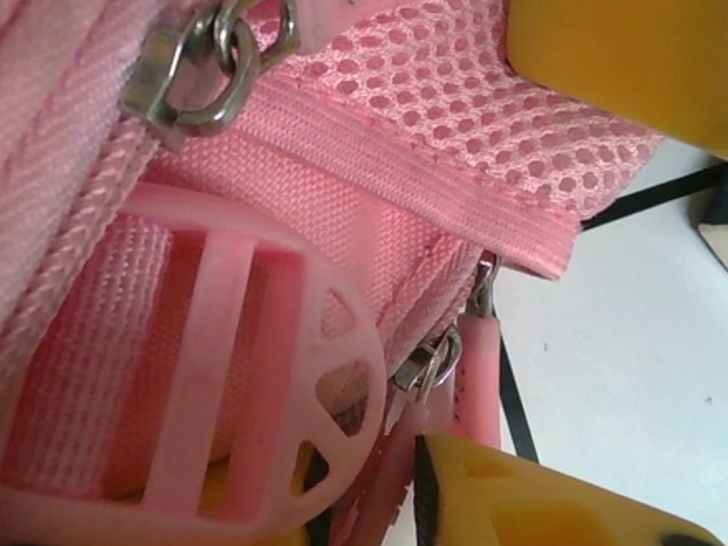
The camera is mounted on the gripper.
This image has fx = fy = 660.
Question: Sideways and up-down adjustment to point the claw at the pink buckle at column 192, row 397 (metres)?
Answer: left by 0.017; up by 0.030

